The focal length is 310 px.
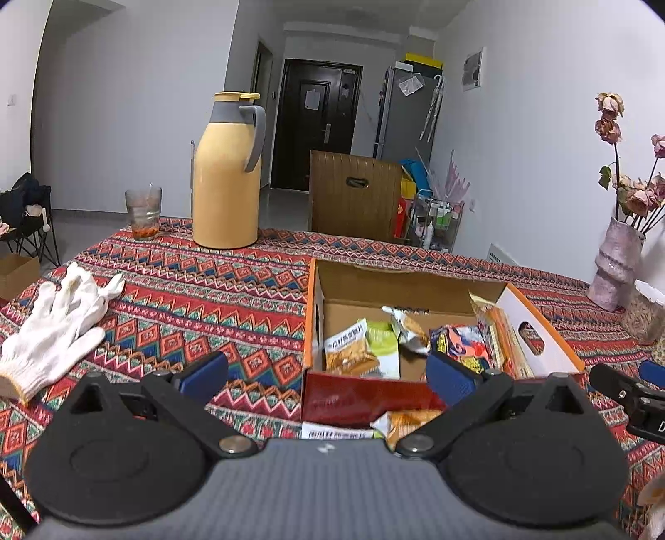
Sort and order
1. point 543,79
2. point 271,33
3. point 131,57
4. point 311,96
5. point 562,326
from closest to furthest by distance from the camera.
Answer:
1. point 562,326
2. point 543,79
3. point 131,57
4. point 271,33
5. point 311,96

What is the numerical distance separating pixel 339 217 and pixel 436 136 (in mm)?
2125

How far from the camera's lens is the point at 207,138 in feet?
1.688

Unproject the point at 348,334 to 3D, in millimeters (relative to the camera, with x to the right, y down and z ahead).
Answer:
(24, 66, 356)

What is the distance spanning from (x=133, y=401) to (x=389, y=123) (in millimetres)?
3141

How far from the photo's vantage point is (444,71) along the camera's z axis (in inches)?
96.81

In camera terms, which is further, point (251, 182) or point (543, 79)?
point (543, 79)

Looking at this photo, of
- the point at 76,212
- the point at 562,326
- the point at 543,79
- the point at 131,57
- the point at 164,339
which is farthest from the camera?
the point at 76,212

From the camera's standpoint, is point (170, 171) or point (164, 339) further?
point (170, 171)

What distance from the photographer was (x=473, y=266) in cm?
69.4

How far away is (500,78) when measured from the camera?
1.413 metres

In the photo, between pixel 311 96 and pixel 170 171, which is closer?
pixel 170 171

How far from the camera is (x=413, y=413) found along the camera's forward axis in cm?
23.2

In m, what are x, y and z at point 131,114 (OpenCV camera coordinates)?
(-1.891, -1.573, 2.247)

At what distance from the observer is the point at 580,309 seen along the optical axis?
56.1cm

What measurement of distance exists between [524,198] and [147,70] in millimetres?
3175

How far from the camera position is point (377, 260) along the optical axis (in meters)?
0.646

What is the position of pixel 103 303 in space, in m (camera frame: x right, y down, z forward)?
(-0.296, 0.034, 0.331)

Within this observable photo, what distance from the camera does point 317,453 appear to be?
0.057 m

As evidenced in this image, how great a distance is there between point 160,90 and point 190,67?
36.2cm

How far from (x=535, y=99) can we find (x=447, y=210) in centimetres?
96.2

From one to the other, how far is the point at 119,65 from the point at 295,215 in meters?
2.658

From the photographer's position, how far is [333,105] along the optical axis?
166.47 inches
